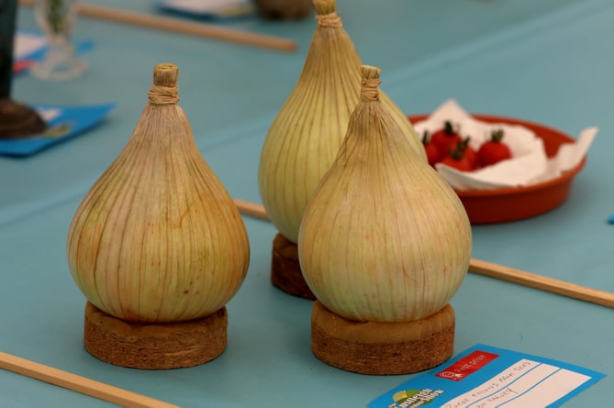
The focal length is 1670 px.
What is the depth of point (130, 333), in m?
1.304
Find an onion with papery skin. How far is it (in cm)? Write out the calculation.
Pixel: (159, 224)
Opposite edges: (155, 321), (164, 64)
Span in the image = √((164 − 155)² + (321 − 64)²) = 257 px
Actual span ≈ 19.9 cm
Distance from the camera = focal length × actual span / span in the image = 1670 × 19.9 / 257 = 129.3 cm
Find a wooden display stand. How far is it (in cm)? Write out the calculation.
Pixel: (155, 340)
Opposite edges: (83, 338), (225, 342)
Span in the image = √((225 − 83)² + (342 − 338)²) = 142 px
Actual span ≈ 11.1 cm
Distance from the camera = focal length × actual span / span in the image = 1670 × 11.1 / 142 = 130.5 cm
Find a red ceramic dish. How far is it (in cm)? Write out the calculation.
Pixel: (519, 195)
Opposite edges: (466, 210), (574, 140)
Span in the image = √((574 − 466)² + (210 − 140)²) = 129 px
Actual span ≈ 12.5 cm
Distance from the camera = focal length × actual span / span in the image = 1670 × 12.5 / 129 = 161.8 cm
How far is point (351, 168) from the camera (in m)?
1.291
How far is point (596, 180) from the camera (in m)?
1.746
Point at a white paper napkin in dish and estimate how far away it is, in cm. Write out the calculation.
Pixel: (519, 148)
Opposite edges: (417, 131), (576, 164)
Span in the image = √((576 − 417)² + (164 − 131)²) = 162 px
Actual span ≈ 16.5 cm
Distance from the camera = focal length × actual span / span in the image = 1670 × 16.5 / 162 = 170.1 cm
